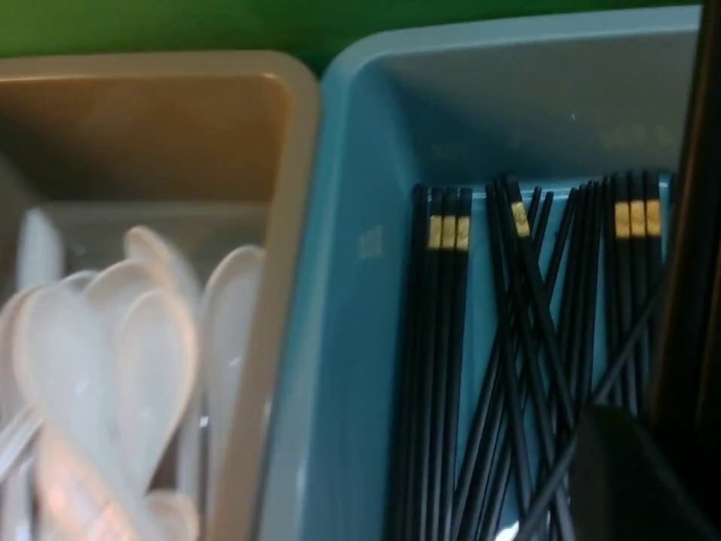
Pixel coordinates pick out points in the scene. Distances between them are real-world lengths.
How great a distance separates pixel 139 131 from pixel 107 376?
4.89 inches

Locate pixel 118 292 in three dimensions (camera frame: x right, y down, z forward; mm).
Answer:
(-118, 11, 344)

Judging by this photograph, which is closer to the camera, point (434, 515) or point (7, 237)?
point (434, 515)

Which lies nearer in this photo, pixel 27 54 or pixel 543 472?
pixel 543 472

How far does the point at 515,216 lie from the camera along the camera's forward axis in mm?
348

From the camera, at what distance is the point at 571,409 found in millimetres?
298

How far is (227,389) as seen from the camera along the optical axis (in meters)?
0.314

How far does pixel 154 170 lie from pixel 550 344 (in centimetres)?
22.7

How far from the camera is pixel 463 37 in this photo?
296 millimetres

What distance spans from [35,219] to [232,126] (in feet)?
0.468

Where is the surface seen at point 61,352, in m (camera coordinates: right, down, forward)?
(-0.134, 0.037, 0.319)

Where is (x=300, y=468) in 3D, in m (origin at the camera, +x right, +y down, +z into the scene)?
(-0.020, 0.066, 0.228)

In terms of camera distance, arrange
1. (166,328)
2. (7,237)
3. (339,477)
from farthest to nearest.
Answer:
(7,237) > (166,328) > (339,477)

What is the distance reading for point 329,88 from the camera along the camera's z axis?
300mm

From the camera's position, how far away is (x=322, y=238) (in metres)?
0.266

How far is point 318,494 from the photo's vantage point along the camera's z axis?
237 millimetres

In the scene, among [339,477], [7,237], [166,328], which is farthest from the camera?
[7,237]

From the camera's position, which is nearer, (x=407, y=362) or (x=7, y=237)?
(x=407, y=362)

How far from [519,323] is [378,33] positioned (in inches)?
6.04

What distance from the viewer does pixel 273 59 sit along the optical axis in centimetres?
30.6

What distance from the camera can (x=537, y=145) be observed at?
0.341 metres

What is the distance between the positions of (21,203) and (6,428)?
13.8 cm

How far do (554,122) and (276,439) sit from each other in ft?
0.662
